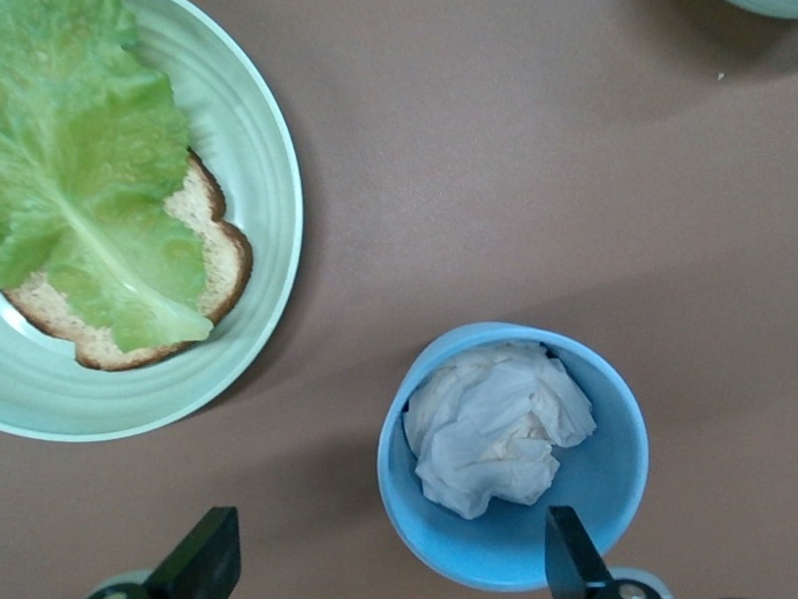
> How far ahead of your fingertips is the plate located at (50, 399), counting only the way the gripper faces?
7.2 cm.
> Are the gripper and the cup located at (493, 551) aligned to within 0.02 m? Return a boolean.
False
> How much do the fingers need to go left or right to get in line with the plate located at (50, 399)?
Left 16.1 cm.
